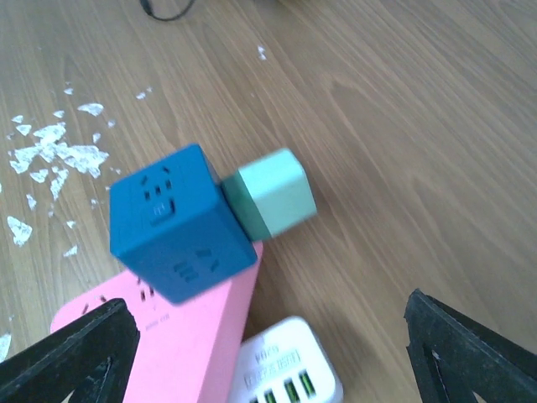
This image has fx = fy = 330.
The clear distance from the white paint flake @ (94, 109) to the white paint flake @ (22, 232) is 11.6 centimeters.
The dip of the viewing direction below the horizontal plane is 68 degrees.
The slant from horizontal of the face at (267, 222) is 63 degrees.
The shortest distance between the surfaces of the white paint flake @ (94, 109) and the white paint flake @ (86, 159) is 3.4 centimeters.
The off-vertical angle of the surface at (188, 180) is 68 degrees.
